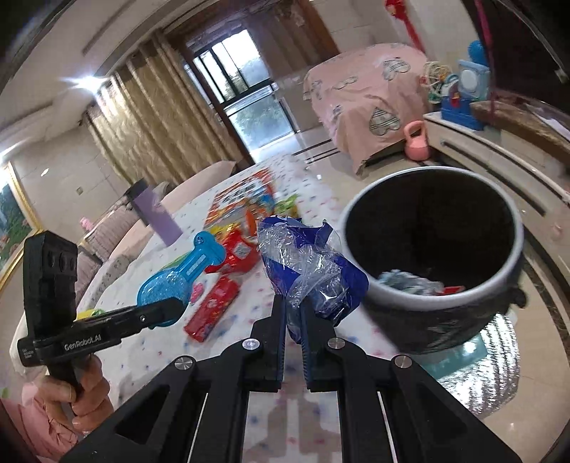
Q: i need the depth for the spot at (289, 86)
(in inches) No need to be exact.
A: about 109 in
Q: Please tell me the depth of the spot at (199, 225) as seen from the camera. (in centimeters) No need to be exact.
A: about 52 cm
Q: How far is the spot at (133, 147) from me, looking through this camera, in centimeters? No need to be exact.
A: about 195 cm
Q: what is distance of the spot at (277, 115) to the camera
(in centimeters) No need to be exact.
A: about 321 cm
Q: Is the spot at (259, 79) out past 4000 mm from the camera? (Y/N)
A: N
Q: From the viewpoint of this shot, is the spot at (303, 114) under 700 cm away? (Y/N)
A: Y
